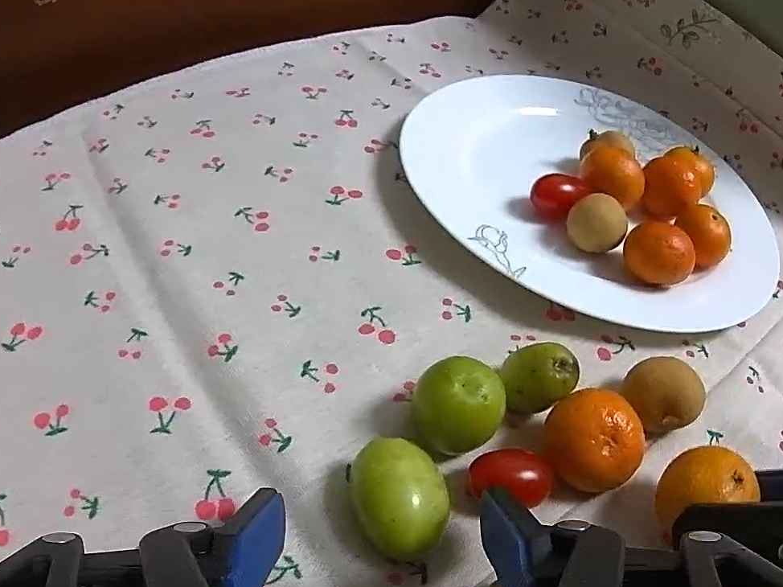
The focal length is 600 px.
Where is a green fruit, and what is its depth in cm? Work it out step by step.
Position in the image: (397, 483)
Endpoints: (381, 438), (420, 556)
Size in pixels = √((420 − 381)² + (556 − 438)²) = 124 px
Physical size ≈ 3.5 cm
Depth = focal length × physical size ÷ size in pixels = 600 × 3.5 ÷ 124 = 16.9 cm
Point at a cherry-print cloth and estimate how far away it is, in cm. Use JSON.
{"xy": [166, 302], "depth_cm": 22.0}
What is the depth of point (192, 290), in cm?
22.5
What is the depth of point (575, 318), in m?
0.232
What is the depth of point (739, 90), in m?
0.313
